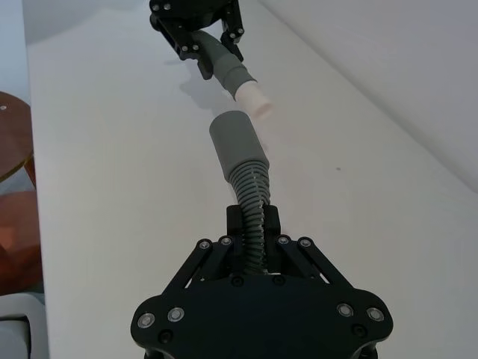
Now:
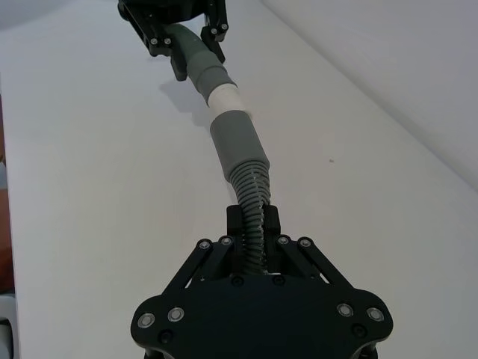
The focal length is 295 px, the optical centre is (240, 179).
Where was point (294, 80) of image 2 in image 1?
[305, 88]
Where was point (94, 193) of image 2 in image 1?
[114, 194]
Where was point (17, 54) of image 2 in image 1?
[45, 64]
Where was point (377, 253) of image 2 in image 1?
[381, 257]
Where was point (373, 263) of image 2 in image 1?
[377, 267]
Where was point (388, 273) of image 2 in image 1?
[391, 276]
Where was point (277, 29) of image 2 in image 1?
[289, 38]
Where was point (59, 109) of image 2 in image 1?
[82, 115]
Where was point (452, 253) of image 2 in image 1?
[456, 259]
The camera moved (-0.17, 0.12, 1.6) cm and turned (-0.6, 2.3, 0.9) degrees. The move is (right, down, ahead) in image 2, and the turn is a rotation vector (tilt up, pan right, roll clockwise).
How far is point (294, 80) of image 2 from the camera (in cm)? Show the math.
Same point in image 1: (305, 88)
Lens distortion: small
Without the rotation = (305, 88) rotated by (0.6, -2.3, -0.9) degrees = (291, 84)
Disparity in y = 84 - 80 = 4 px, too small to triangulate
Depth by eye ≈ 44.0 cm
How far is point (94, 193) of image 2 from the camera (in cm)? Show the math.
Same point in image 1: (114, 194)
Lens distortion: small
Without the rotation = (114, 194) rotated by (0.6, -2.3, -0.9) degrees = (100, 193)
Disparity in x = 100 - 94 = 6 px, too small to triangulate
Depth by eye ≈ 28.0 cm
